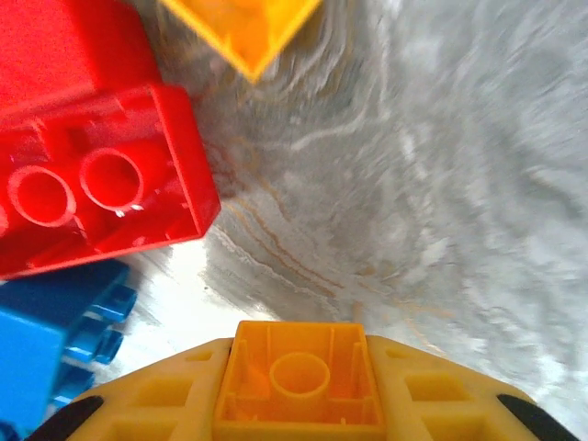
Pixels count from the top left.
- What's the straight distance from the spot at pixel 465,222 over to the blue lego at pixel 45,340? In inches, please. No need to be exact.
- The spot at pixel 465,222 and the blue lego at pixel 45,340 are 4 inches apart.
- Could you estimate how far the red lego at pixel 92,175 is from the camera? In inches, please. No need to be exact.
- Seen from the camera, the red lego at pixel 92,175 lies at a depth of 3 inches.
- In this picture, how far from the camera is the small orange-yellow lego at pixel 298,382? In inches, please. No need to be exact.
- The small orange-yellow lego at pixel 298,382 lies at roughly 3 inches from the camera.
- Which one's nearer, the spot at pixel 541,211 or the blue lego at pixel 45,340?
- Of the spot at pixel 541,211 and the blue lego at pixel 45,340, the shallower in depth is the blue lego at pixel 45,340.
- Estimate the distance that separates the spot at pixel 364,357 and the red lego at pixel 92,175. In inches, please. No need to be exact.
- From the spot at pixel 364,357 to the red lego at pixel 92,175 it is 3 inches.
